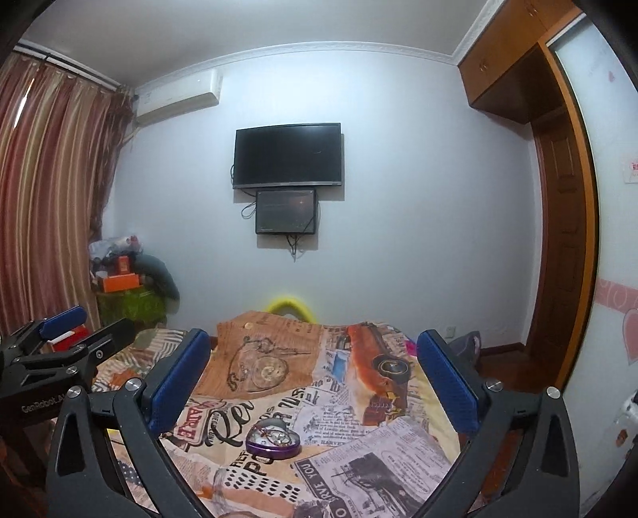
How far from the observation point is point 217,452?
34.4 cm

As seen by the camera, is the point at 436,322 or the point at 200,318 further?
the point at 200,318

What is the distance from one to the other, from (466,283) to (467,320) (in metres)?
0.301

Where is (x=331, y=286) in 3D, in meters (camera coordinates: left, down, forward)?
(-0.139, 0.158, 1.631)

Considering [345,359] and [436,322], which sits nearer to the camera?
[345,359]

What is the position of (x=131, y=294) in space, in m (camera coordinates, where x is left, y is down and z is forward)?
(1.227, 0.217, 1.349)

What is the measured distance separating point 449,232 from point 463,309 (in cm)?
58.6

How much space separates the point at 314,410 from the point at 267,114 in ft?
5.791

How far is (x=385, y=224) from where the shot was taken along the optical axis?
5.069 ft

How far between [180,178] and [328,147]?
44.86 inches

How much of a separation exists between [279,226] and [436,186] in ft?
3.607

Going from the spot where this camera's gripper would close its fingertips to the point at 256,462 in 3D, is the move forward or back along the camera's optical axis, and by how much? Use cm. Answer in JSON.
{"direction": "forward", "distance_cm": 19.1}

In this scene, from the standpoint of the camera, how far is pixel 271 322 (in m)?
0.972

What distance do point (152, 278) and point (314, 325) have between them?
1.255 meters

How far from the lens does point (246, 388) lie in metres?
0.685

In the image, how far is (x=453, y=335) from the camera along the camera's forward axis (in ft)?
5.248

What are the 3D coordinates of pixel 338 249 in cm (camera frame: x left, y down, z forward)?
(-17.7, -8.9, 159.5)

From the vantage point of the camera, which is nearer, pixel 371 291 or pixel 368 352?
pixel 368 352

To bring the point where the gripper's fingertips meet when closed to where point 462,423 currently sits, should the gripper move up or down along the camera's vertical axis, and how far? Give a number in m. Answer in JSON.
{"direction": "down", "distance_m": 0.024}

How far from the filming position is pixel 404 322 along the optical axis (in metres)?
1.620

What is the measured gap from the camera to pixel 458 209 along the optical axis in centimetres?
147.7

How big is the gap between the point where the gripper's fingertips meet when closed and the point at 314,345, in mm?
804

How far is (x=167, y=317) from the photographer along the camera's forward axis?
5.847 feet

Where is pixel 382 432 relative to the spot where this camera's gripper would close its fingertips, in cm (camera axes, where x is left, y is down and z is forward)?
(-14.8, 31.7, 27.8)

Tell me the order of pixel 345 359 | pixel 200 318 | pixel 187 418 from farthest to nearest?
pixel 200 318 → pixel 345 359 → pixel 187 418

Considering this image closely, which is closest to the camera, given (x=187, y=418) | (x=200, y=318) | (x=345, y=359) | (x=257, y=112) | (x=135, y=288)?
(x=187, y=418)

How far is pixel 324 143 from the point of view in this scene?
4.771 feet
